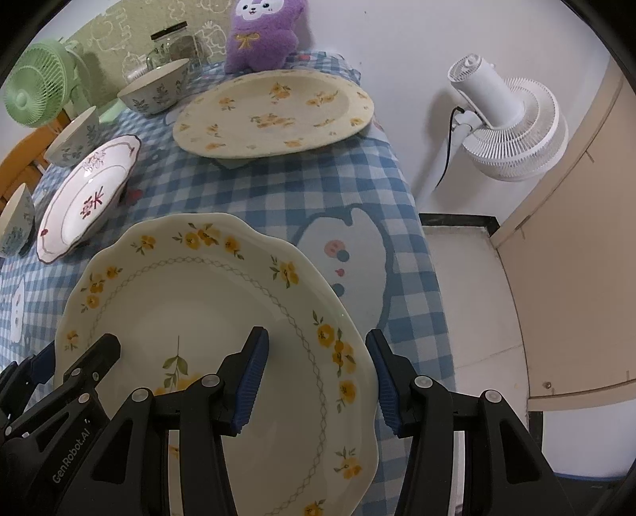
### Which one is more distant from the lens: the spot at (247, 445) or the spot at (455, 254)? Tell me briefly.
The spot at (455, 254) is further away.

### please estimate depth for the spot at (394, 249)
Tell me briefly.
That's 161 mm.

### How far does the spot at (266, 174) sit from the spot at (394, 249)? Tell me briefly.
roughly 119 mm

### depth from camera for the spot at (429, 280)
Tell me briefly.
Maybe 152 mm.

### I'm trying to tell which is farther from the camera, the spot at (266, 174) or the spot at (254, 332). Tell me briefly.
My answer is the spot at (266, 174).

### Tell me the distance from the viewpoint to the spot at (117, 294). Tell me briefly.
It's roughly 122 mm from the lens.

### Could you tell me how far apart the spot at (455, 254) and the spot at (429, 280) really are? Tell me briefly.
roughly 992 mm

